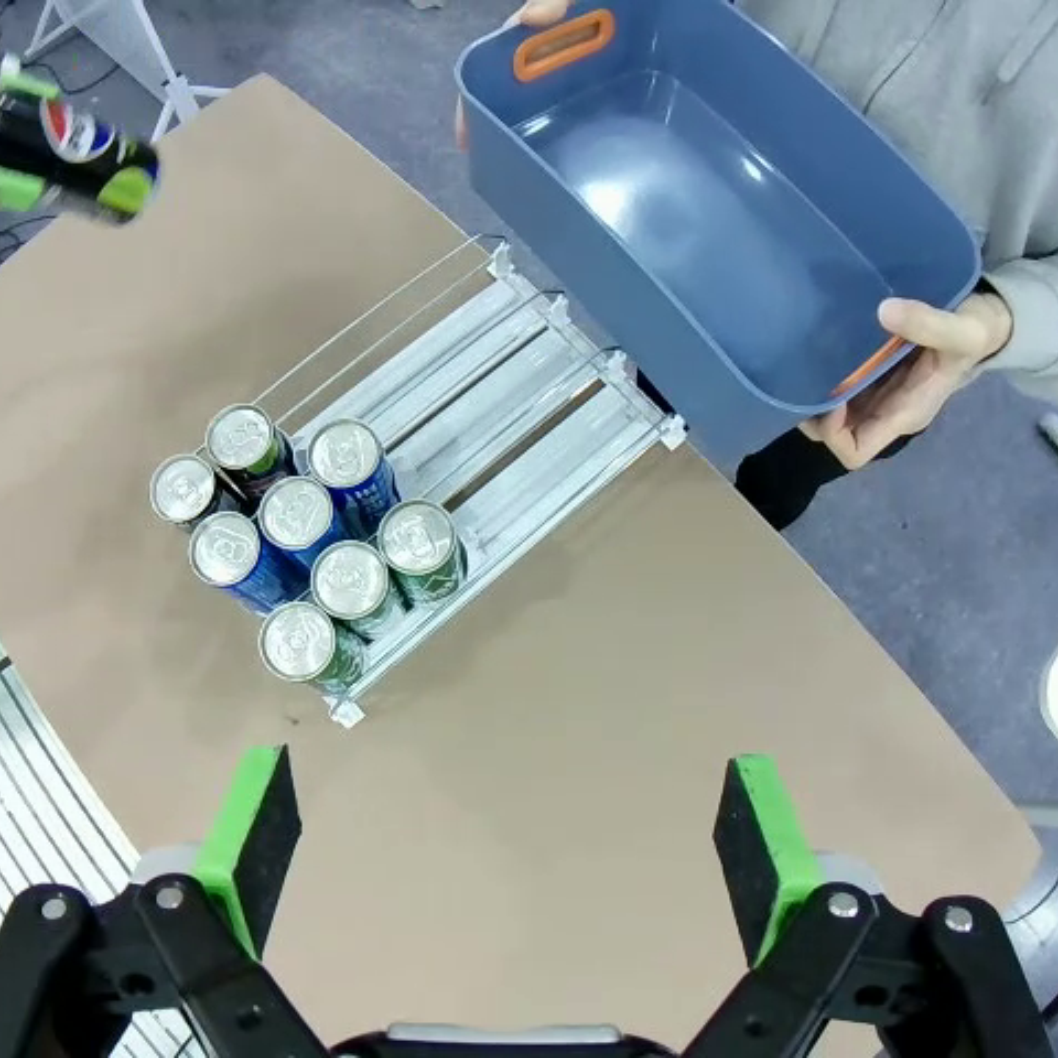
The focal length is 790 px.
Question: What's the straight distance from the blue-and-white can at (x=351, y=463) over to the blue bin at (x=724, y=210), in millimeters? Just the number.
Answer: 308

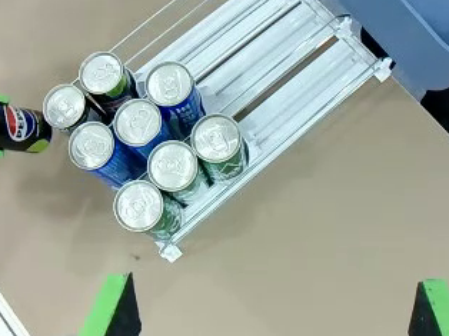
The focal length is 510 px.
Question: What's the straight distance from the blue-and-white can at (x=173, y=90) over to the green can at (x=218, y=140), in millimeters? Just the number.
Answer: 72

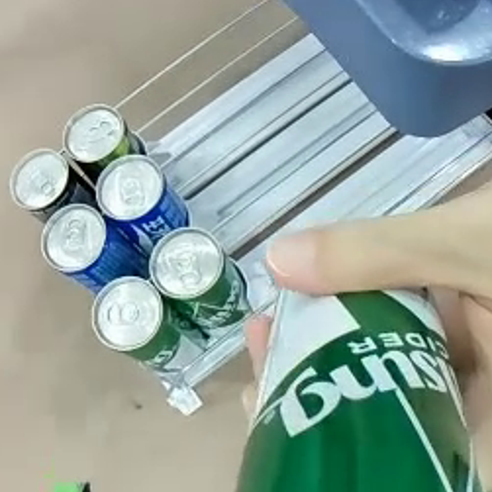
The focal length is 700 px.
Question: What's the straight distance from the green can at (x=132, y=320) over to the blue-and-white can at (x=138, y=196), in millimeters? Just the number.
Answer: 91

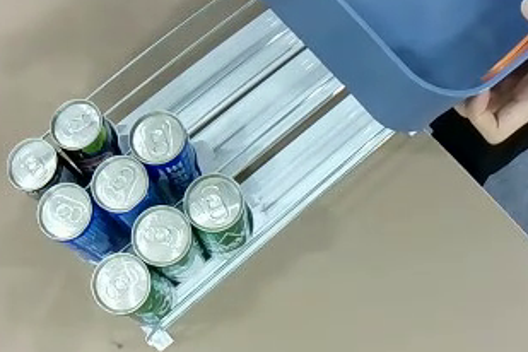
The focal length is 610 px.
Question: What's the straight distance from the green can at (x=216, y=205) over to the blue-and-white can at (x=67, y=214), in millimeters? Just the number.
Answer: 131

